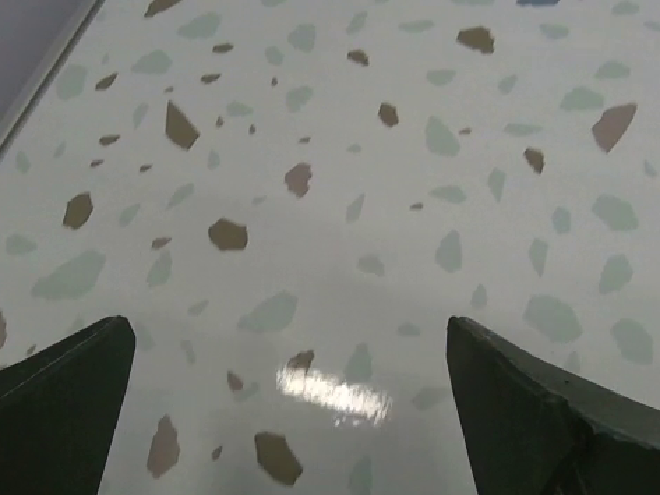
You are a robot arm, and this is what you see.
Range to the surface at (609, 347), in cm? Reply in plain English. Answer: The camera is separated from the surface at (609, 347) by 18.8 centimeters.
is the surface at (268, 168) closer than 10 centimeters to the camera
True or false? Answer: False
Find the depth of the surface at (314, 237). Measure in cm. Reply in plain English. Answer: The surface at (314, 237) has a depth from the camera of 22.3 centimeters.
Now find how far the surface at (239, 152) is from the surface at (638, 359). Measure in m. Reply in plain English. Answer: Straight-line distance, the surface at (638, 359) to the surface at (239, 152): 0.178 meters.
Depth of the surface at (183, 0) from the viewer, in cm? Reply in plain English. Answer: The range from the camera to the surface at (183, 0) is 30.0 centimeters.
